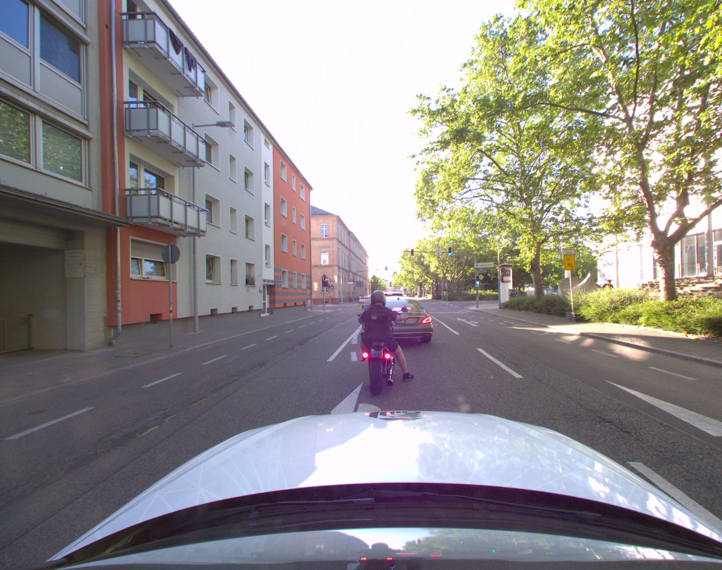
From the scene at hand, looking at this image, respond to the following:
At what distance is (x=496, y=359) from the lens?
682 centimetres

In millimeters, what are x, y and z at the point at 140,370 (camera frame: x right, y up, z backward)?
(-4860, -1901, -7513)

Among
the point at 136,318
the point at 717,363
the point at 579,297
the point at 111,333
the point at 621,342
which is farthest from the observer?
the point at 579,297

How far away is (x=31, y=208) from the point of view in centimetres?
802

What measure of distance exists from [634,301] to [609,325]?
1.74 m

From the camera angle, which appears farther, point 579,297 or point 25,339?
point 579,297

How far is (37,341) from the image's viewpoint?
10.00 meters

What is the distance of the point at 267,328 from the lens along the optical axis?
15.8 metres

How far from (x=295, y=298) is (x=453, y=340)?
19.5 metres

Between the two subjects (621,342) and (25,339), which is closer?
(621,342)

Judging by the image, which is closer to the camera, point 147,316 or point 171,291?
point 147,316

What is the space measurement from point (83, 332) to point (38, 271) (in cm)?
227

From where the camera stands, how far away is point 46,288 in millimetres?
9999

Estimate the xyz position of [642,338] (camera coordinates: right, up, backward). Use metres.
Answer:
(8.49, -1.59, -8.68)

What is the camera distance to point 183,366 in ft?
25.3

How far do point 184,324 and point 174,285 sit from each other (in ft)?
5.77

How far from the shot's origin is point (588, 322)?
42.6 feet

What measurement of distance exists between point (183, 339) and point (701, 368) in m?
14.5

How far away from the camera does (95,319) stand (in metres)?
9.90

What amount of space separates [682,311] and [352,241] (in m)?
57.4

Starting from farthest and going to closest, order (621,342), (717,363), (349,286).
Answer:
1. (349,286)
2. (621,342)
3. (717,363)

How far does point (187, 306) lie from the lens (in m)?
13.6

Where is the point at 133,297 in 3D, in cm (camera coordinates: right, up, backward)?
(-734, -41, -1104)
